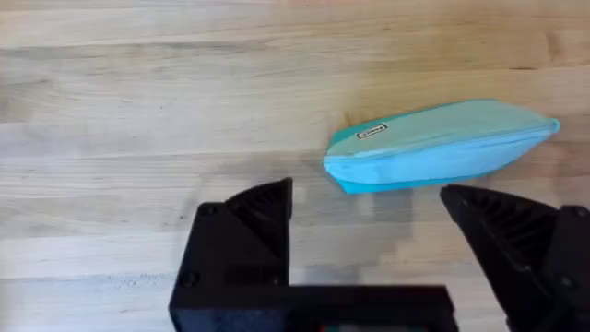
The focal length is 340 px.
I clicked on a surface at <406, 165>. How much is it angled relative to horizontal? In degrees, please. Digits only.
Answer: 66
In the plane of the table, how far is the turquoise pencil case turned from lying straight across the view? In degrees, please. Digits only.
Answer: 12
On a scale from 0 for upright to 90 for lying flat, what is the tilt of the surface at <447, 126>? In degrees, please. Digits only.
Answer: 37
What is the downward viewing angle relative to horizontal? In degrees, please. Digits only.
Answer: 86
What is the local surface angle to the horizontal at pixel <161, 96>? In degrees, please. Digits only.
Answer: 0
